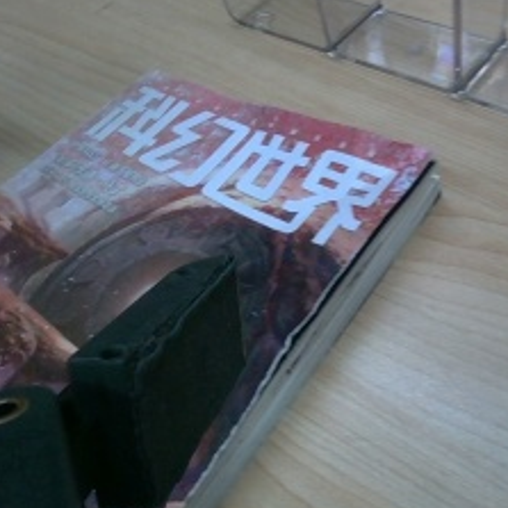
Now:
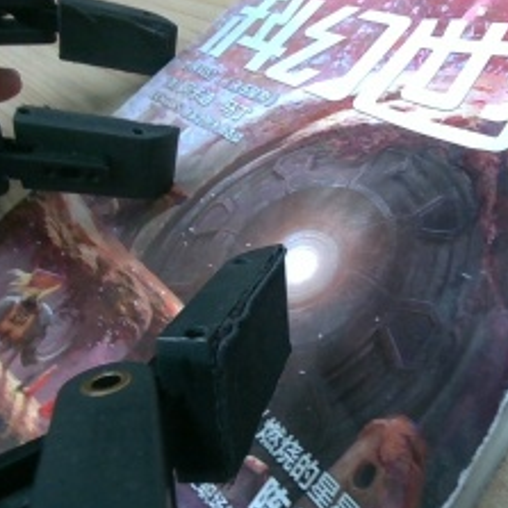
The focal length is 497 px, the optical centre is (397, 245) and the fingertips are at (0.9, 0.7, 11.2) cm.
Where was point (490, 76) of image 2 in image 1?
[292, 179]
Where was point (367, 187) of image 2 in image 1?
[205, 253]
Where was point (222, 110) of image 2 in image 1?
[101, 186]
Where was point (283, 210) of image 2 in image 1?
[144, 267]
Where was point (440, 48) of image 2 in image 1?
[265, 155]
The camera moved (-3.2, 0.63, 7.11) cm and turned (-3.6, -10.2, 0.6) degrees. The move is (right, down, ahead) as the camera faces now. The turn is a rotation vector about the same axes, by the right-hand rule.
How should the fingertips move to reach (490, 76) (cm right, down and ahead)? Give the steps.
Match in image 1: (292, 179)
Lens distortion: small
Corrected for the turn = (292, 179) rotated by (3.6, 10.2, -0.6) degrees = (381, 149)
Shift in x = 381 - 490 = -109 px
Pixels from centre = 381 - 397 = -16 px
Depth = (focal length × move right - pixels from centre × move ahead) / shift = (497 × (-3.2) - (-16) × 7.11) / (-109) = (-1590.4 - (-113.76)) / (-109) = -1476.64 / (-109) = 13.5 cm
Right of the camera = (x - centre x) × depth / focal length = (490 - 397) × 13.5 / 497 = 2.5 cm
Down from the camera = (y - centre y) × depth / focal length = (76 - 245) × 13.5 / 497 = -4.6 cm
Offset = (right, down, depth) - fingertips = (2.5, -4.6, 13.5) - (0.9, 0.7, 11.2) = (1.6, -5.3, 2.3) cm
If I closed now, would that point be between the fingertips? no
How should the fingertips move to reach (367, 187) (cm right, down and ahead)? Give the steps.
Match in image 1: (205, 253)
Lens distortion: small
Corrected for the turn = (205, 253) rotated by (3.6, 10.2, -0.6) degrees = (301, 224)
Shift in x = 301 - 367 = -66 px
Pixels from centre = 301 - 397 = -96 px
Depth = (focal length × move right - pixels from centre × move ahead) / shift = (497 × (-3.2) - (-96) × 7.11) / (-66) = (-1590.4 - (-682.56)) / (-66) = -907.84 / (-66) = 13.8 cm
Right of the camera = (x - centre x) × depth / focal length = (367 - 397) × 13.8 / 497 = -0.8 cm
Down from the camera = (y - centre y) × depth / focal length = (187 - 245) × 13.8 / 497 = -1.6 cm
Offset = (right, down, depth) - fingertips = (-0.8, -1.6, 13.8) - (0.9, 0.7, 11.2) = (-1.7, -2.3, 2.6) cm
If I closed now, would that point be between the fingertips? no
